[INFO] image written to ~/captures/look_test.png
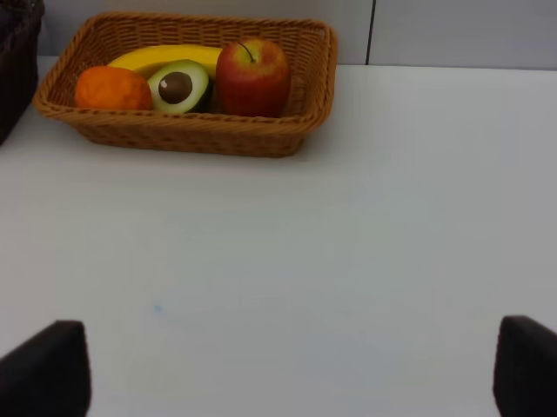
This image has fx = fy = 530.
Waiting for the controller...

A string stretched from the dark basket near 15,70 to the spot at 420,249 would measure 45.3 cm.
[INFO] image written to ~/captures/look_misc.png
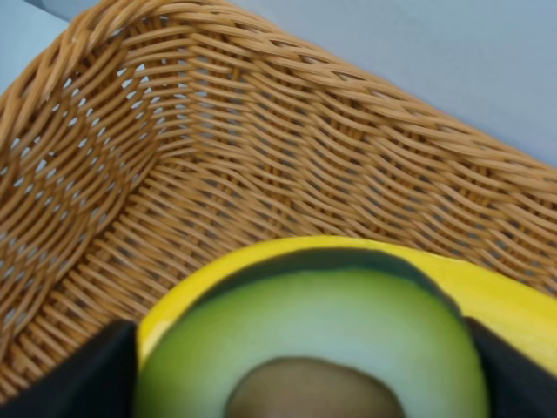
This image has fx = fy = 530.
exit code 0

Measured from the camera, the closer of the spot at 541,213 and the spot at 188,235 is the spot at 541,213.
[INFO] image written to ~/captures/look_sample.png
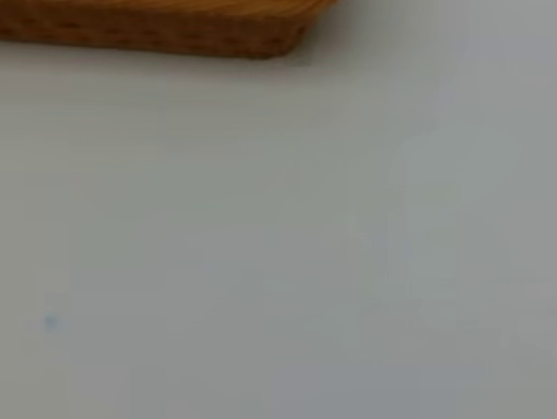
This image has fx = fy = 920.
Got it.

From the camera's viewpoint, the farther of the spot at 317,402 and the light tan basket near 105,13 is the light tan basket near 105,13.
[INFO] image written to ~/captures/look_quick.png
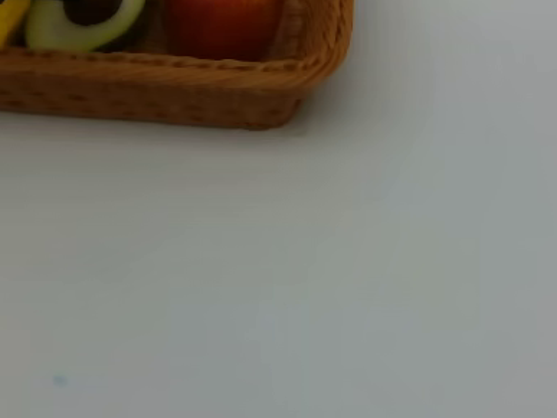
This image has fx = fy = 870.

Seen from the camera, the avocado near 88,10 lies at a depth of 57.1 cm.
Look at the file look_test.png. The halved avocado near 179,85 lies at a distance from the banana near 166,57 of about 5.9 cm.
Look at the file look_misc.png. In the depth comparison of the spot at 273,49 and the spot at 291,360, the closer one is the spot at 291,360.
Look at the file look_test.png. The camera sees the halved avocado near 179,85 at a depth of 57.3 cm.
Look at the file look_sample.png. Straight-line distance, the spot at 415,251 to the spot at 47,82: 24.2 cm.
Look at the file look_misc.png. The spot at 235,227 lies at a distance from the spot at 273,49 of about 7.1 cm.
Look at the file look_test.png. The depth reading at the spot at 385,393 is 40.1 cm.
